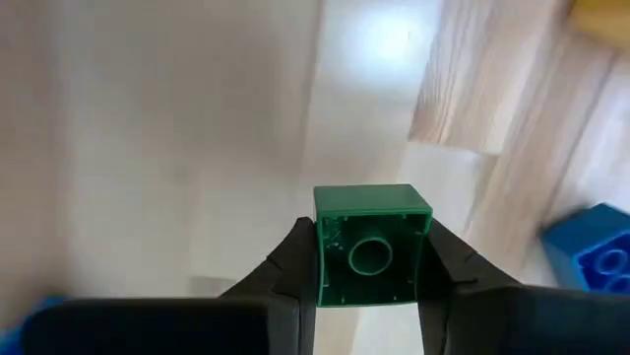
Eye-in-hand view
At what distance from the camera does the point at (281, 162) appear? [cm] 14.3
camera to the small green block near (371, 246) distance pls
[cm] 8.9
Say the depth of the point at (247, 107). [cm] 13.4
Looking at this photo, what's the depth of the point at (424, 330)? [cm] 7.6
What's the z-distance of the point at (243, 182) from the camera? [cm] 14.5
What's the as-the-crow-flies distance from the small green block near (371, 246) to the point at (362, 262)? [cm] 0.5
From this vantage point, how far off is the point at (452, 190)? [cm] 15.4
